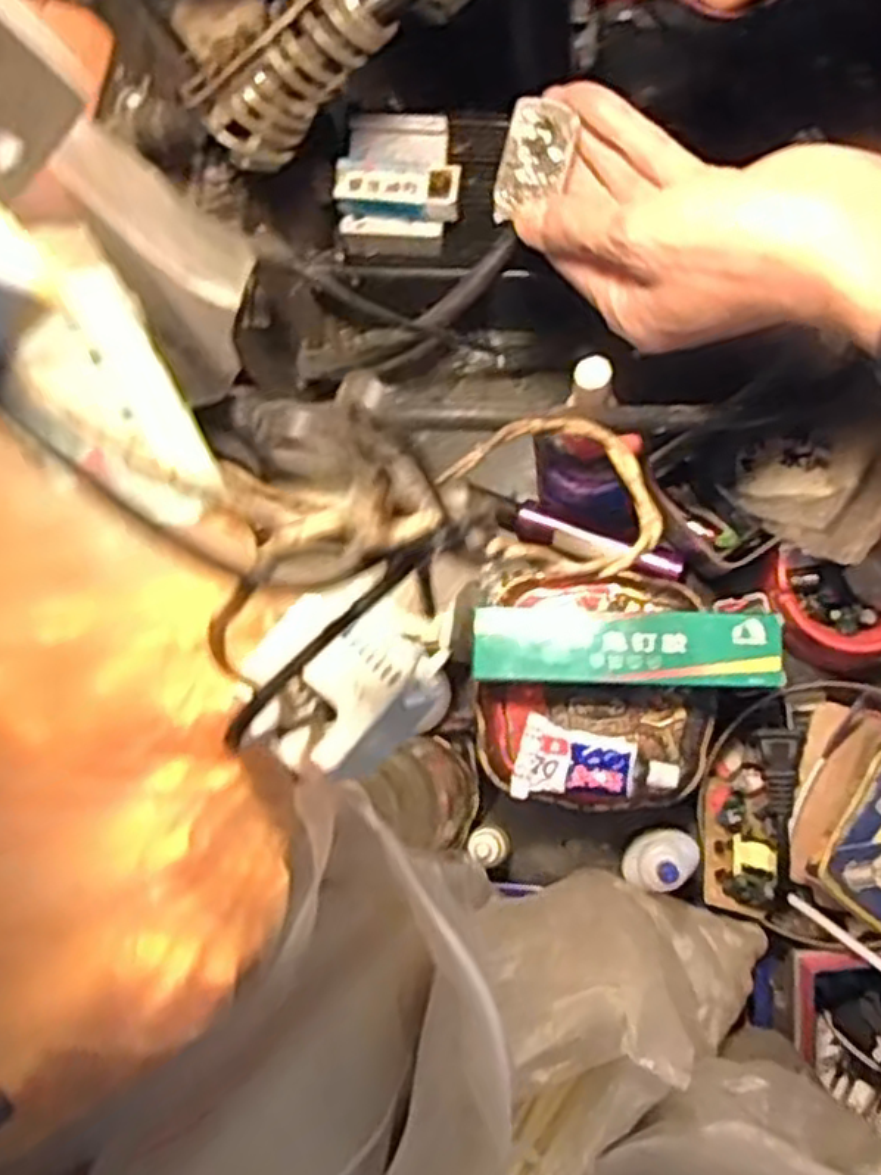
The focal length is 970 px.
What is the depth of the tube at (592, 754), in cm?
45.5
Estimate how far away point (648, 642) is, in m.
0.45
